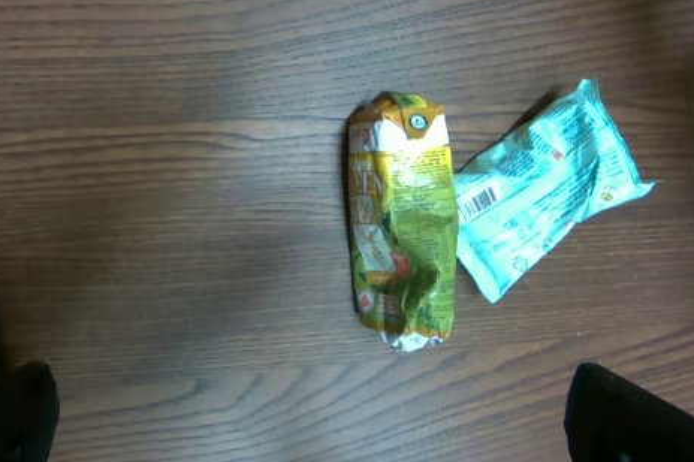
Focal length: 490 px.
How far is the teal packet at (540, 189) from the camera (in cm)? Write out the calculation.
Actual size: about 7.1 cm
Endpoints: (503, 137), (569, 230)
Size in the image = sqrt((569 - 503)^2 + (230 - 137)^2) = 114 px
Distance = focal length * actual size / size in the image = 490 * 7.1 / 114 = 30.5 cm
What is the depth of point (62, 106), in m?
0.278
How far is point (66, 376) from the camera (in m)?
0.298
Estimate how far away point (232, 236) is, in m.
0.300
